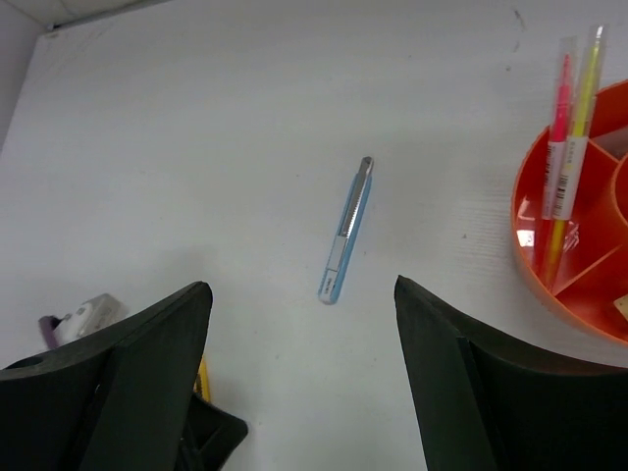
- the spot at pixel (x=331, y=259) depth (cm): 35.8
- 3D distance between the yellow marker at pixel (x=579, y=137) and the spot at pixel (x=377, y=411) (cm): 24.6
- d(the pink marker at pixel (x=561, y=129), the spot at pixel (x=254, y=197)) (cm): 29.4
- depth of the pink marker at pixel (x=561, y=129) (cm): 21.3
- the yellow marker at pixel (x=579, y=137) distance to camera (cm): 20.8
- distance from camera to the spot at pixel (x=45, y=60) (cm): 70.5
